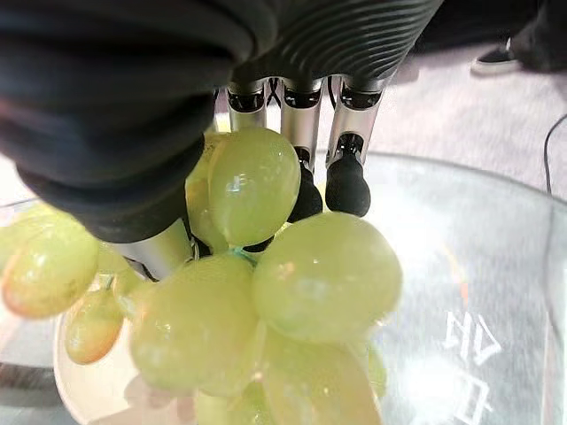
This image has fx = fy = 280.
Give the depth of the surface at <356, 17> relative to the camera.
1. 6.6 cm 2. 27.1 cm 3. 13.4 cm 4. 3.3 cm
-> 1
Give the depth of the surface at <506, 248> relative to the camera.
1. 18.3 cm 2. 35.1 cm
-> 1
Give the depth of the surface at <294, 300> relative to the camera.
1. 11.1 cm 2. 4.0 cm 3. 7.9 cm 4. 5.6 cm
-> 3
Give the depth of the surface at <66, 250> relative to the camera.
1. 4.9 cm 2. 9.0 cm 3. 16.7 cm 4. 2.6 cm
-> 2
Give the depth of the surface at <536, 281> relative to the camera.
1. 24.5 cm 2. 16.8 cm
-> 2
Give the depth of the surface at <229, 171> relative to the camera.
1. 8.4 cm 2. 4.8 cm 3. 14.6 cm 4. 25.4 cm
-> 1
